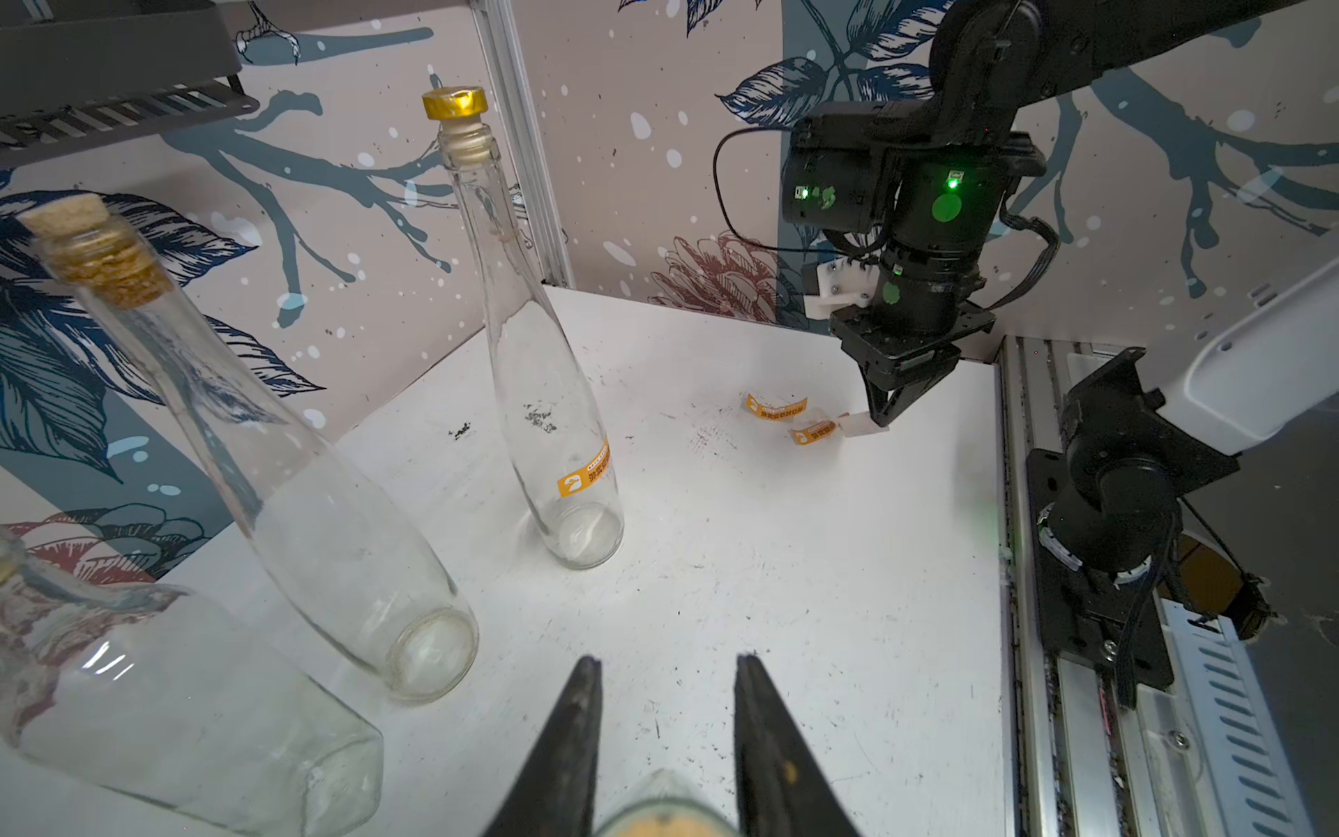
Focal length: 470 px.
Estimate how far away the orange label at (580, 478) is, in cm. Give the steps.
Actual size: about 4.6 cm
Edges: (561, 494), (609, 455)
Size in pixels = sqrt((609 - 561)^2 + (494 - 455)^2) = 62 px
Depth = focal length * actual size / size in pixels = 470 * 4.6 / 62 = 34.9 cm
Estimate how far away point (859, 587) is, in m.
0.386
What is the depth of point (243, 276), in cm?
50.1
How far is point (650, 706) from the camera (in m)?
0.335
